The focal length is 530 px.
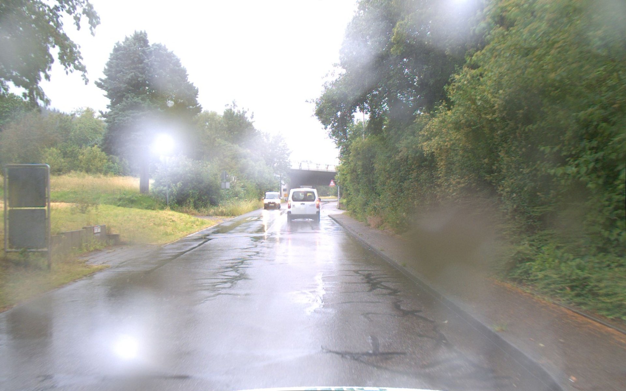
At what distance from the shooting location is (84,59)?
1227 centimetres

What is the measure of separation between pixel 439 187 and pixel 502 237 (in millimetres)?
4240

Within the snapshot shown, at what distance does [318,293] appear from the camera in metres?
8.33

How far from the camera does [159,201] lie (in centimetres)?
3599

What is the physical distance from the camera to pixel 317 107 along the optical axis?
22526mm

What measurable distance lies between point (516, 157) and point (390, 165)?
372 inches

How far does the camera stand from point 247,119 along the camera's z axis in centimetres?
7847

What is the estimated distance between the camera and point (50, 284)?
9.43 metres

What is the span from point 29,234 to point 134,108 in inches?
1173

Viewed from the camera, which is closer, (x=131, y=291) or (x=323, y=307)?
(x=323, y=307)

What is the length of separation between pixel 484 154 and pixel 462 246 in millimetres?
1849

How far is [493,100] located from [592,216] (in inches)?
111

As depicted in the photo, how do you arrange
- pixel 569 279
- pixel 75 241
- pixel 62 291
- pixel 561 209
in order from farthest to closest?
pixel 75 241
pixel 62 291
pixel 561 209
pixel 569 279

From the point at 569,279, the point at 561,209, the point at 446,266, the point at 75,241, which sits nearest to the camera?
the point at 569,279

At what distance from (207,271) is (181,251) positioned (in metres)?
4.24

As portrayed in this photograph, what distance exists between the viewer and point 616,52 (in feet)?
21.6

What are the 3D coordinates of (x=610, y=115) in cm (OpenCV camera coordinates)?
(371, -94, 669)

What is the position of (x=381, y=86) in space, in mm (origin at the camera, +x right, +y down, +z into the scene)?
(2527, -4005, 20966)

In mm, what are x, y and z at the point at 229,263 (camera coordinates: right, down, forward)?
(-2046, 1556, 12137)

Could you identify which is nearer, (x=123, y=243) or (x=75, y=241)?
(x=75, y=241)

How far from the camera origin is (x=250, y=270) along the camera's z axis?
10.8m

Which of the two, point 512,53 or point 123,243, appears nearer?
point 512,53

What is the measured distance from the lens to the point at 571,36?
18.8 ft
